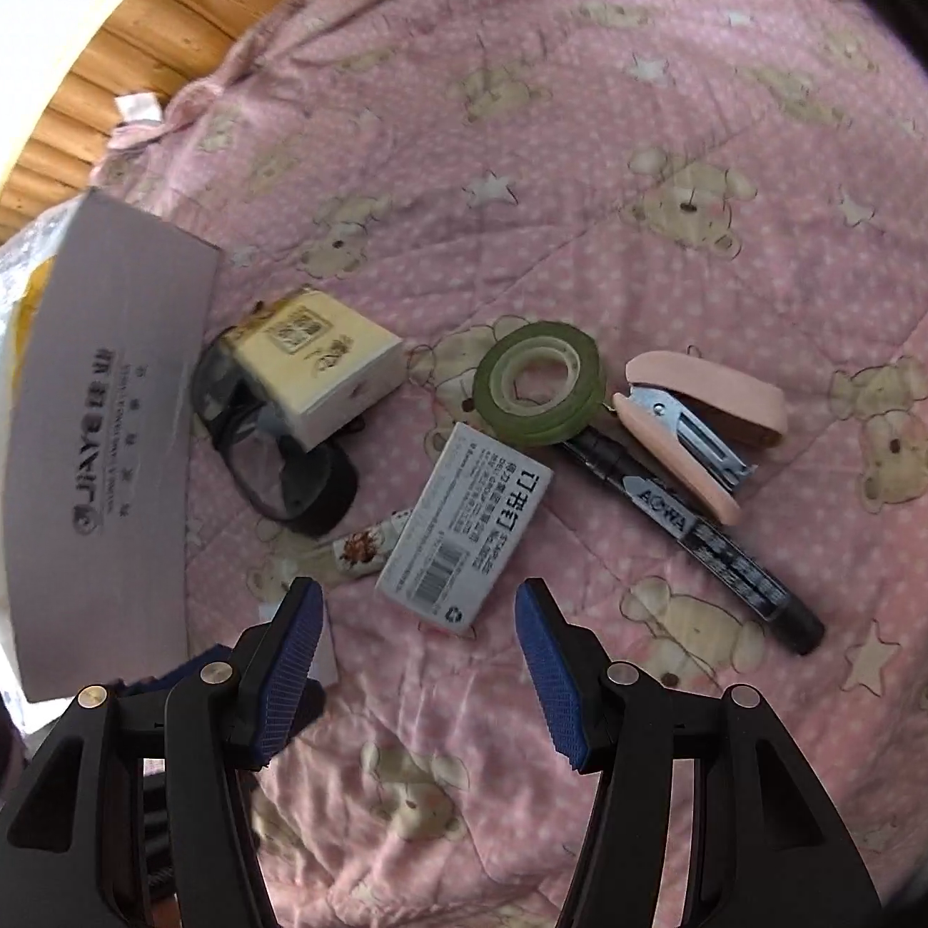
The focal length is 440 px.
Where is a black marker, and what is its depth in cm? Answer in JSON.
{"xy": [692, 528], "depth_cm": 12.0}
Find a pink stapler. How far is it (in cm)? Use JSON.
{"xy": [702, 422], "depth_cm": 11.7}
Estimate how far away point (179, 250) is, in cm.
24.1
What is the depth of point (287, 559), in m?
0.211
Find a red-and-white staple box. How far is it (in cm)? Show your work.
Position in the image: (466, 525)
Endpoints: (419, 615), (507, 446)
Apparent span = sqrt((507 - 419)^2 + (615 - 446)^2) = 191 px
Actual span ≈ 6.7 cm
Depth = focal length * actual span / apparent span = 440 * 6.7 / 191 = 15.4 cm
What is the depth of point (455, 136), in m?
0.188
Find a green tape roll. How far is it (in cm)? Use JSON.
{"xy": [538, 381], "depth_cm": 15.8}
